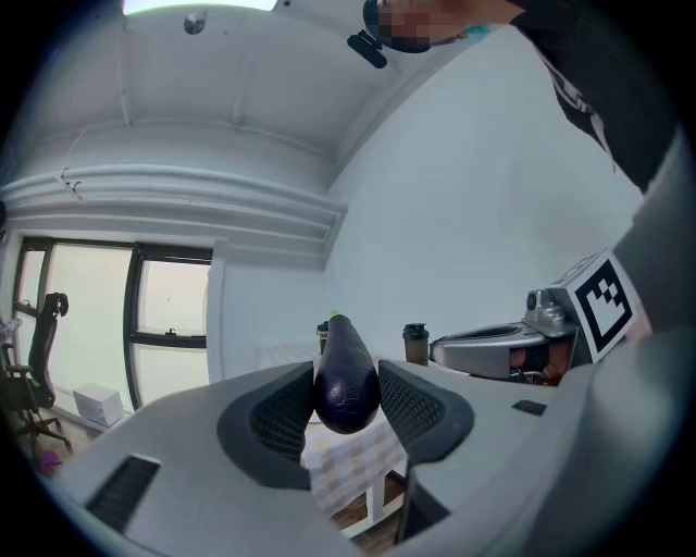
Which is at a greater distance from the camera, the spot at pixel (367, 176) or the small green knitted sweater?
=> no small green knitted sweater visible
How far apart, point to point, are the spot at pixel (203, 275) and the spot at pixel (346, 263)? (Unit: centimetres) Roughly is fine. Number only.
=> 136
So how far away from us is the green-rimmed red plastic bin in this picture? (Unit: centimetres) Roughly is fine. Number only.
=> green-rimmed red plastic bin not found
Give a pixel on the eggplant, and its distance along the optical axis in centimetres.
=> (346, 375), 10 cm
